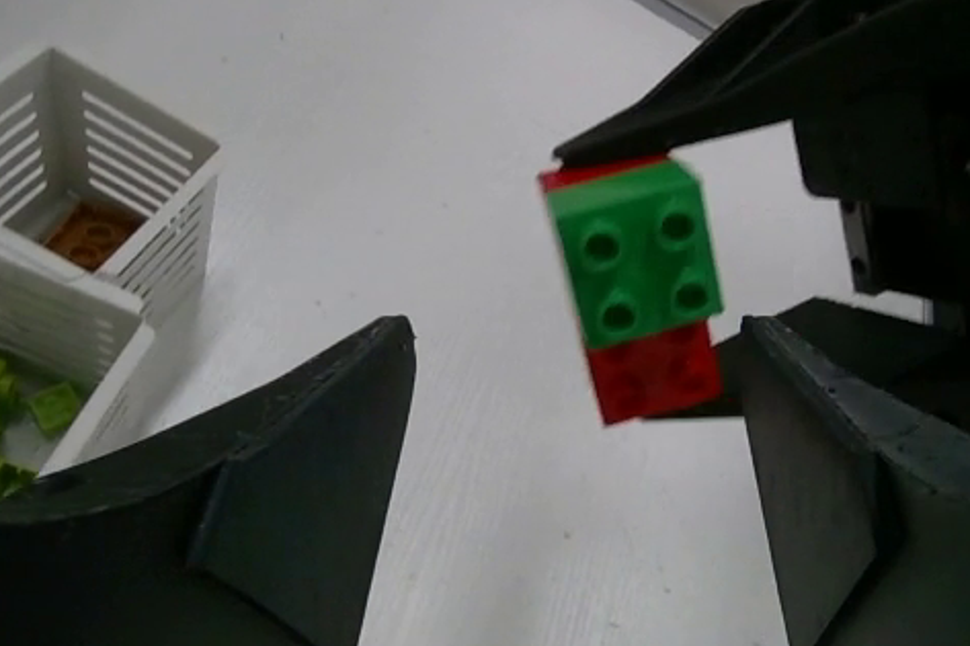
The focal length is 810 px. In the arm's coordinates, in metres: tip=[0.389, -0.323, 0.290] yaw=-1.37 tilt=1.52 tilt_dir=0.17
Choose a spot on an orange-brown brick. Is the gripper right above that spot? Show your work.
Orange-brown brick: pixel (85, 228)
Spot straight below the gripper: (328, 611)
Offset right in the image ≈ -0.144 m
Offset up in the image ≈ 0.151 m
Image right, in the arm's axes = (cos(yaw), sin(yaw)) = (cos(-1.37), sin(-1.37)) = (0.199, -0.980)
Image up, in the arm's axes = (-sin(yaw), cos(yaw)) = (0.980, 0.199)
Move = offset right × image right + offset up × image up = -0.144 × (0.199, -0.980) + 0.151 × (0.980, 0.199) = (0.119, 0.171) m
Target = tip + move = (0.389, -0.323) + (0.119, 0.171) = (0.508, -0.152) m
Length of the move = √(0.119² + 0.171²) = 0.208 m
Lined up (within 0.02 m)? 0.208 ≥ 0.02, so no
